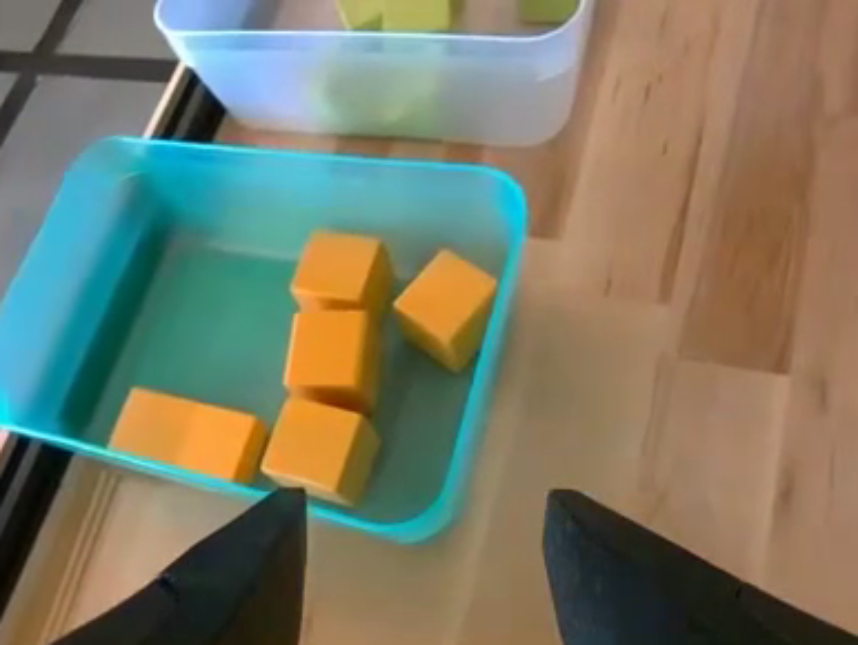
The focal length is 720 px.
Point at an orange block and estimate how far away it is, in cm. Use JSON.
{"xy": [325, 441], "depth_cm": 25.6}
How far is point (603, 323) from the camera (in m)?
0.281
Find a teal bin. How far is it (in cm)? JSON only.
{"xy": [147, 303], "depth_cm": 33.9}
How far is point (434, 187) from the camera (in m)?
0.256
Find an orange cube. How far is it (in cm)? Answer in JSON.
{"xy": [443, 303], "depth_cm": 26.7}
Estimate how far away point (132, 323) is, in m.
0.334
